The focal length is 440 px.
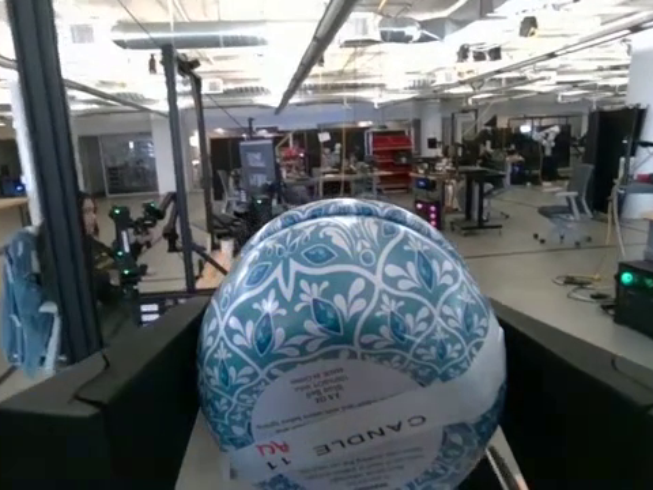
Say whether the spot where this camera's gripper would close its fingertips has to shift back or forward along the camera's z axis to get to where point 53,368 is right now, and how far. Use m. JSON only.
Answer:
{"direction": "forward", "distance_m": 2.005}

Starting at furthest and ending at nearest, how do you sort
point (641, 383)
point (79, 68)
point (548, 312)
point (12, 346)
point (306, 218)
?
point (79, 68)
point (548, 312)
point (12, 346)
point (306, 218)
point (641, 383)

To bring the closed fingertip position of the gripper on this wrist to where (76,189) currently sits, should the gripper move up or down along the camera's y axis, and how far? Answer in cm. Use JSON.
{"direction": "up", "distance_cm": 7.9}

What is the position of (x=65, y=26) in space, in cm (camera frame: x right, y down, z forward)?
(-282.6, -236.8, 459.7)

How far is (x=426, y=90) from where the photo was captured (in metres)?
5.93

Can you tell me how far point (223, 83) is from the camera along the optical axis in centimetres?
560.9

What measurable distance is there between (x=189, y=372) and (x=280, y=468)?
0.084ft

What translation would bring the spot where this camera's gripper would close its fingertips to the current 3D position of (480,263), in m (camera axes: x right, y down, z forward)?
(1.745, 0.191, 5.012)

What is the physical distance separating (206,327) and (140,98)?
5.91 metres

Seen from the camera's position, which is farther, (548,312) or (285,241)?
(548,312)

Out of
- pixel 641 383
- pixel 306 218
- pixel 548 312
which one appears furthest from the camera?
pixel 548 312

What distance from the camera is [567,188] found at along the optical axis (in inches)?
234.69

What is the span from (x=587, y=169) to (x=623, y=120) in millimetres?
678

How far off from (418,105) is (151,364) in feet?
21.42

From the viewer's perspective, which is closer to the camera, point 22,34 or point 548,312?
point 22,34

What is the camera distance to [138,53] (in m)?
5.12

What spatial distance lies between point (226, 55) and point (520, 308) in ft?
14.39

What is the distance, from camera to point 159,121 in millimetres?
5234

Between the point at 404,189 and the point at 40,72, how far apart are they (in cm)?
611.8

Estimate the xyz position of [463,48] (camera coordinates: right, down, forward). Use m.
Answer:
(1.745, -2.520, 5.714)

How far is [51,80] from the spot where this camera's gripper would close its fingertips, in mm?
481

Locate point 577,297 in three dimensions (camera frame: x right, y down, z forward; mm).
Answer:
(2210, 462, 3998)

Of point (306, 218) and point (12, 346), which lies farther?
point (12, 346)

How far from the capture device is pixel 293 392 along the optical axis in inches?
3.11

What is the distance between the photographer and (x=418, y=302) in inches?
3.13

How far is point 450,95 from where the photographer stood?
608.7 centimetres

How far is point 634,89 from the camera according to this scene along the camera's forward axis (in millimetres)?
5081
